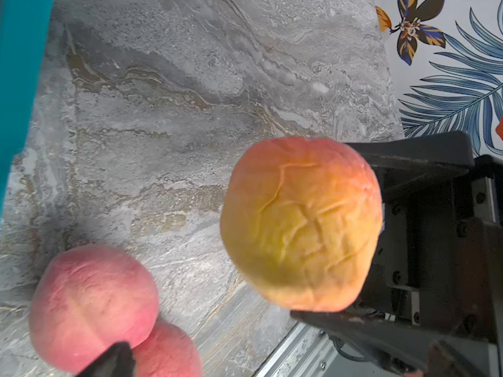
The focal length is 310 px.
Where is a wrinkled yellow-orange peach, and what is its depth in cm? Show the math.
Location: (303, 215)
Edge pixels: (280, 305), (321, 138)
Size in the image = √((321 − 280)² + (305 − 138)²) = 172 px
Actual size ≈ 6.5 cm
Depth = focal length × actual size ÷ size in the image = 310 × 6.5 ÷ 172 = 11.7 cm
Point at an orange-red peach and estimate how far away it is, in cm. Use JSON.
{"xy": [96, 295], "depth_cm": 18.7}
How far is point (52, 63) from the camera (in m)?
0.226
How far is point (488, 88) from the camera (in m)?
0.526
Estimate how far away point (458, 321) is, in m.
0.152
